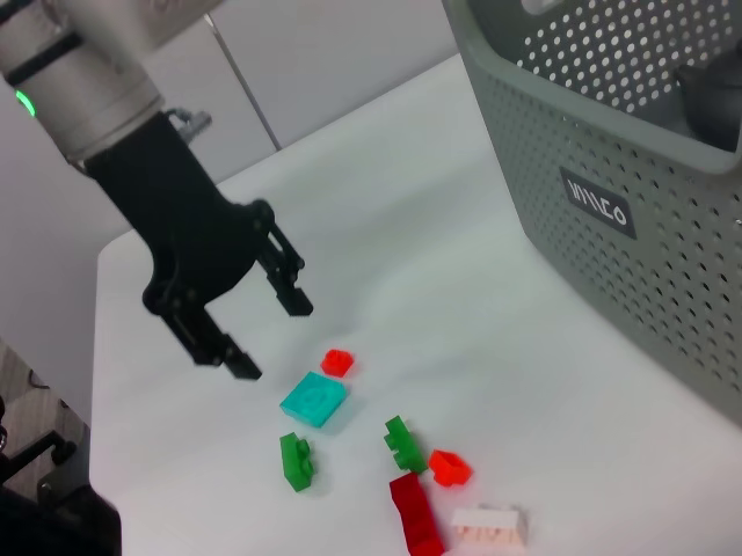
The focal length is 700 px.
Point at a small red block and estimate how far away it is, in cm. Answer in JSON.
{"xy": [337, 361], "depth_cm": 45.5}
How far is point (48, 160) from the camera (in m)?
0.738
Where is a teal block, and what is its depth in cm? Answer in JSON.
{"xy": [313, 400], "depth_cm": 43.5}
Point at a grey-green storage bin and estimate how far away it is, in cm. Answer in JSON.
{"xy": [603, 175], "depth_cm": 30.0}
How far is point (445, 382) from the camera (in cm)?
41.5
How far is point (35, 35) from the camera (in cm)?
29.6
